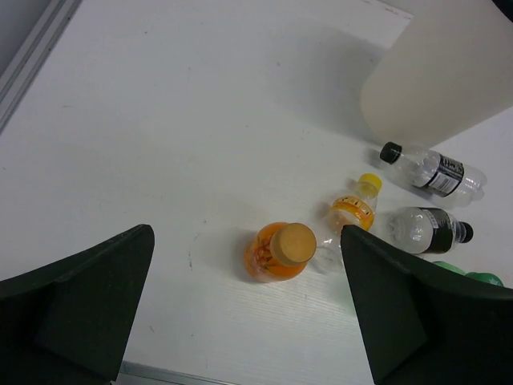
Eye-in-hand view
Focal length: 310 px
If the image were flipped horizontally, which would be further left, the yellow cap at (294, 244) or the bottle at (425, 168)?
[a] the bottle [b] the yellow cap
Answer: [a] the bottle
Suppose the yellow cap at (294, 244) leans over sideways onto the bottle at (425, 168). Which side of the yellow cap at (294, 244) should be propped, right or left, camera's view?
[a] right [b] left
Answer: [a] right
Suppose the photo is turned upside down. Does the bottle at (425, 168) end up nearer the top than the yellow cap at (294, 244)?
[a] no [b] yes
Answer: [a] no
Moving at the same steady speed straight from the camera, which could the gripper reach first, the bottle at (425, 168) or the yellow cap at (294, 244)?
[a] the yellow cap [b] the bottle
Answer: [a] the yellow cap
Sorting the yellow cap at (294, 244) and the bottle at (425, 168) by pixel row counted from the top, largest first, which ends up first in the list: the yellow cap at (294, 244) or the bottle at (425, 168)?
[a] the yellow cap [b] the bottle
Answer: [a] the yellow cap
